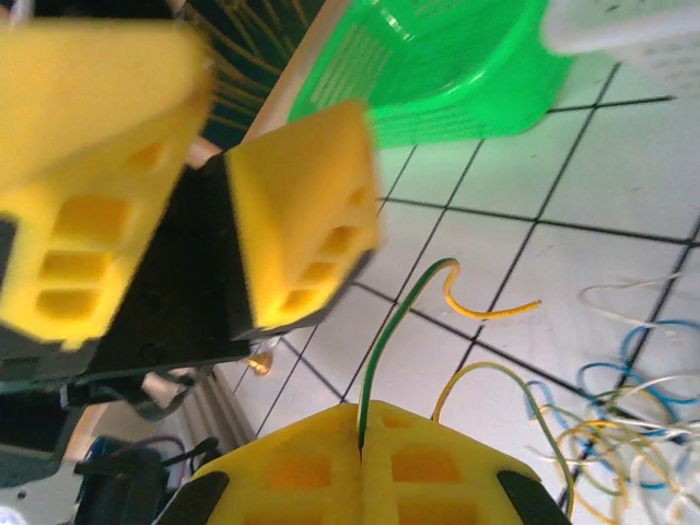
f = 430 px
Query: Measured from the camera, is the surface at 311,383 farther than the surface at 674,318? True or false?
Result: True
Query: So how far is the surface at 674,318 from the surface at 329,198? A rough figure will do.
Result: Roughly 22 cm
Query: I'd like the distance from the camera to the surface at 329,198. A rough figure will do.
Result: Roughly 10 cm
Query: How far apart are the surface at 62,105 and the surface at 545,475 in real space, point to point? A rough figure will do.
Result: Roughly 27 cm
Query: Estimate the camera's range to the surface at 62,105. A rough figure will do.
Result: Roughly 6 cm
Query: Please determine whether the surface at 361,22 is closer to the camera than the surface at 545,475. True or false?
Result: False
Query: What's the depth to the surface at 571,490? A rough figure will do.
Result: Roughly 22 cm
